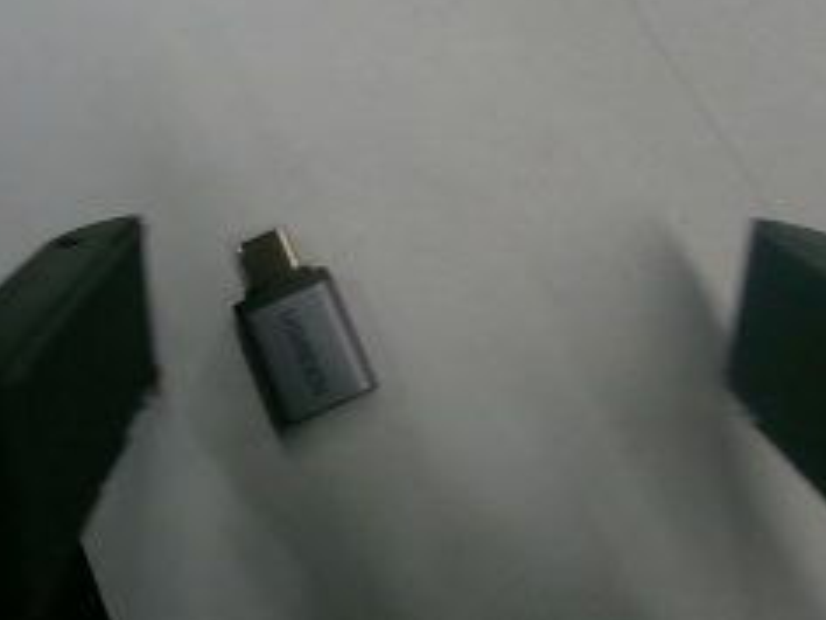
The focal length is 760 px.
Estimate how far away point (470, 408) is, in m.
0.108
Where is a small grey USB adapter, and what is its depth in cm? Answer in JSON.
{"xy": [306, 341], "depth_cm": 10.3}
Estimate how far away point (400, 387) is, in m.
0.109
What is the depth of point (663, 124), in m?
0.116
